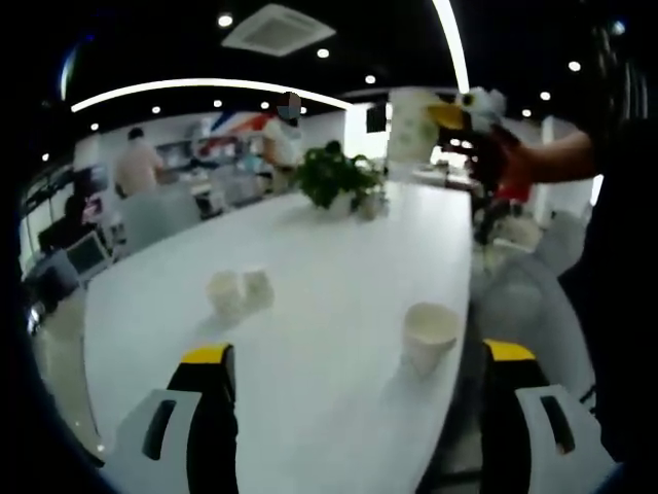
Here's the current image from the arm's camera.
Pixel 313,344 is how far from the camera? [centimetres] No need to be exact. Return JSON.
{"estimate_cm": 33}
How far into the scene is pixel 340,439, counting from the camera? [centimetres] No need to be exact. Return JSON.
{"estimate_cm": 19}
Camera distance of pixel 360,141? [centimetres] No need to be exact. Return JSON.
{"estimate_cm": 518}
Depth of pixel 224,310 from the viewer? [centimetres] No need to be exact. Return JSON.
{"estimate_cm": 34}
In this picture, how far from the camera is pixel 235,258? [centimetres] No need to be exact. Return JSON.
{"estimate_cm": 60}
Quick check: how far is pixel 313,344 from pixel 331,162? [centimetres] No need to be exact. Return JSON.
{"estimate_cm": 70}
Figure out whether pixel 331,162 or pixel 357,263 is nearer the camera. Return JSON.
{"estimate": "pixel 357,263"}
